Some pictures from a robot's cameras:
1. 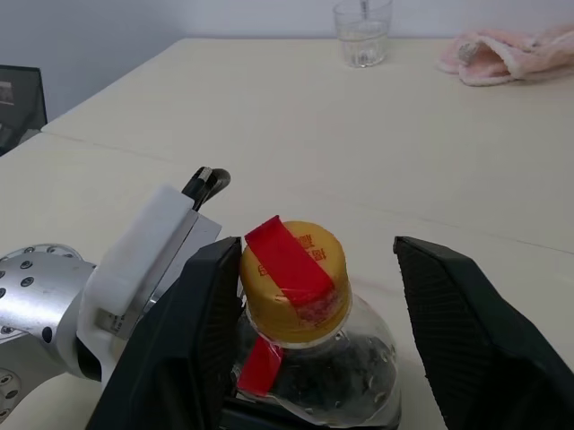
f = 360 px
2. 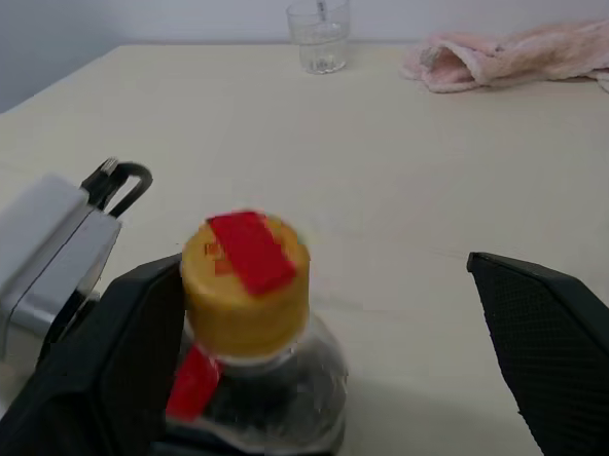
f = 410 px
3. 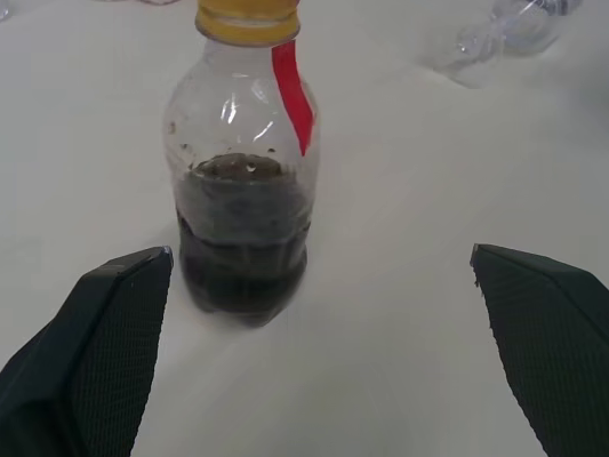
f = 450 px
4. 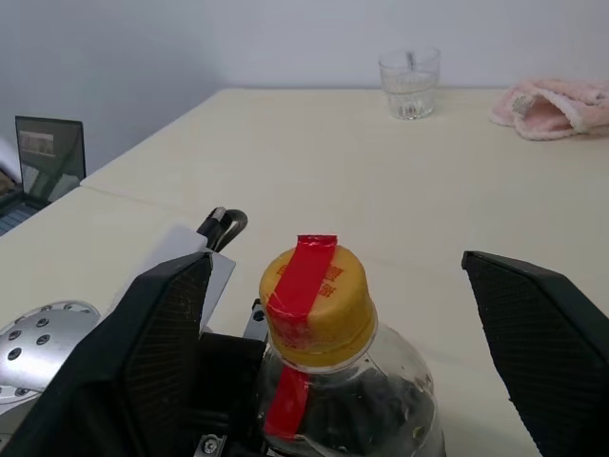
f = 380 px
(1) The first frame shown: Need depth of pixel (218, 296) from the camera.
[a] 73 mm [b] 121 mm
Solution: a
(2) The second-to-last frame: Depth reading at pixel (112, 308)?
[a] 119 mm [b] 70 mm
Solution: b
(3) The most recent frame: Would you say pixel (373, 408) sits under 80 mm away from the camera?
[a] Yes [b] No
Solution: b
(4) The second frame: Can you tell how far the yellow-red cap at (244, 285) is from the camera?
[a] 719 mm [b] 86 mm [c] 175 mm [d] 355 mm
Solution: b
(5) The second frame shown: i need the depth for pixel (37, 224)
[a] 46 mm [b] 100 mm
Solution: b
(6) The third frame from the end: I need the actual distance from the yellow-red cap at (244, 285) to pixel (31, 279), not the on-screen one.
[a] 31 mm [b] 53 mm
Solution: b
